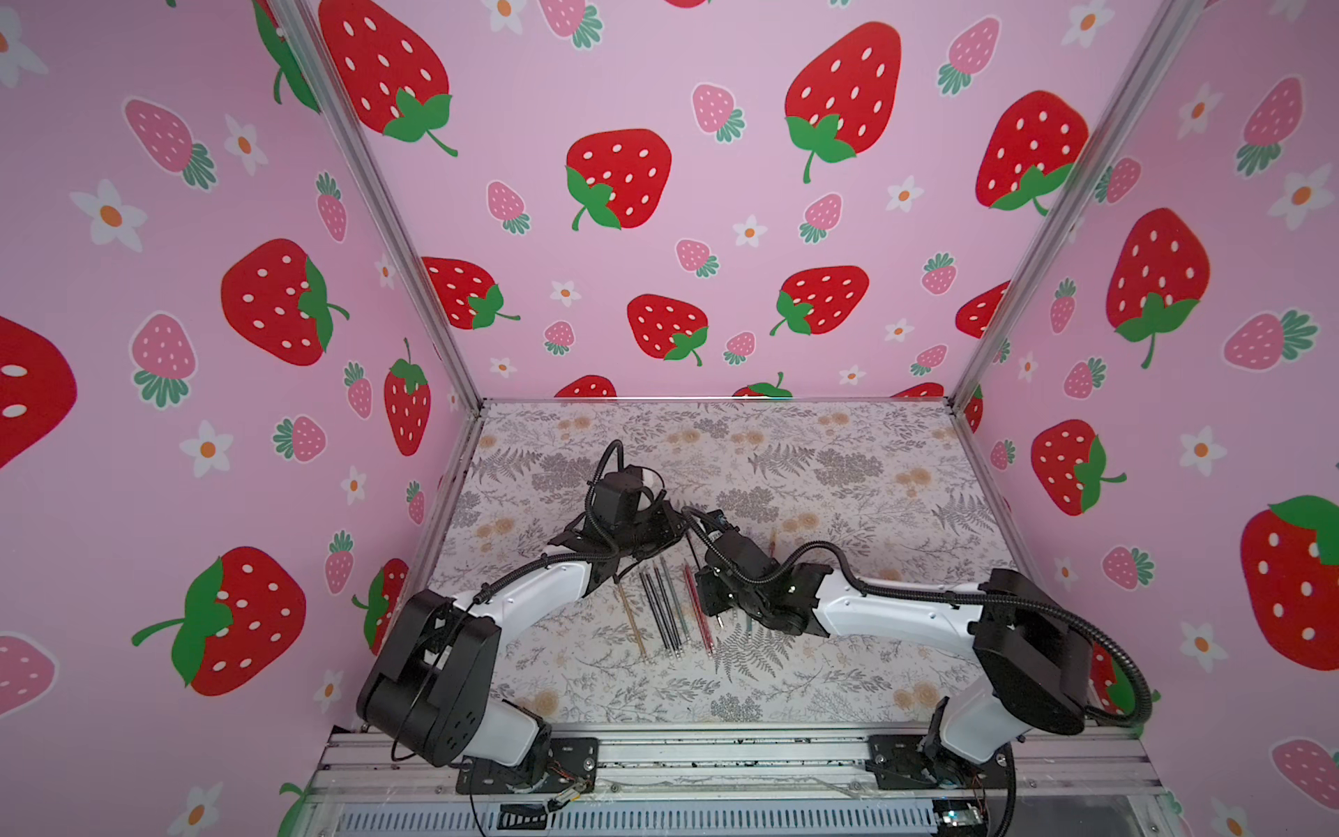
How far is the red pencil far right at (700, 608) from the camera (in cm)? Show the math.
Physical size ≈ 15.7 cm
Edges: (686, 566), (713, 651)
Apparent size = √((713 − 686)² + (651 − 566)²) = 89 px
Focal length ≈ 510 px
Distance = focal length × physical size ÷ apparent size = 510 × 15.7 ÷ 89 = 90.0 cm
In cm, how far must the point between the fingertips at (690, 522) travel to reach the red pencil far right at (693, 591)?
14.1
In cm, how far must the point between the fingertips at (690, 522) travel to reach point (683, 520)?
1.3
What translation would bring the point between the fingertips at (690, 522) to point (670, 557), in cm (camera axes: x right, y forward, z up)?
-3.8, 9.7, -8.2
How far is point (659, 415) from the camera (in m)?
1.218
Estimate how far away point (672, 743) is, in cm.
78.6
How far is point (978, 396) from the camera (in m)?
1.211
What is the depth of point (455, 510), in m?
1.050
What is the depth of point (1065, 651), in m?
0.502
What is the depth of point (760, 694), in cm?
82.1
